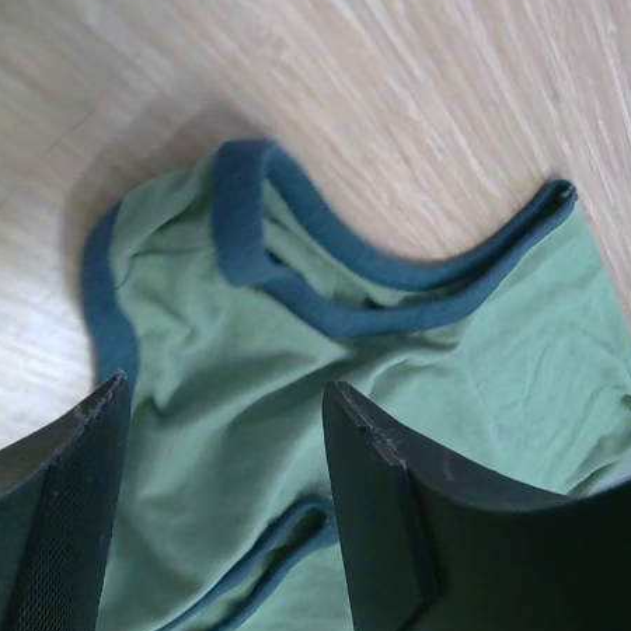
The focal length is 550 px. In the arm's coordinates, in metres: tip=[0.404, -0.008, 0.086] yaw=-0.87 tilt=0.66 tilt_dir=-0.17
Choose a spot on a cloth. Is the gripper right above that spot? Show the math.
Cloth: pixel (230, 226)
Where the gripper would land: (145, 303)
Offset right in the picture: about 0.022 m
Offset up in the picture: about 0.030 m
Picture right, in the arm's axes = (cos(yaw), sin(yaw)) = (cos(-0.87), sin(-0.87)) = (0.645, -0.764)
Picture up, in the arm's axes = (-sin(yaw), cos(yaw)) = (0.764, 0.645)
Move = offset right * picture right + offset up * picture up = 0.022 * (0.645, -0.764) + 0.030 * (0.764, 0.645) = (0.037, 0.003) m
Target = tip + move = (0.404, -0.008) + (0.037, 0.003) = (0.441, -0.005) m
Distance to move = sqrt(0.037^2 + 0.003^2) = 0.037 m
Lined up (within 0.02 m)? 0.037 >= 0.02, so no
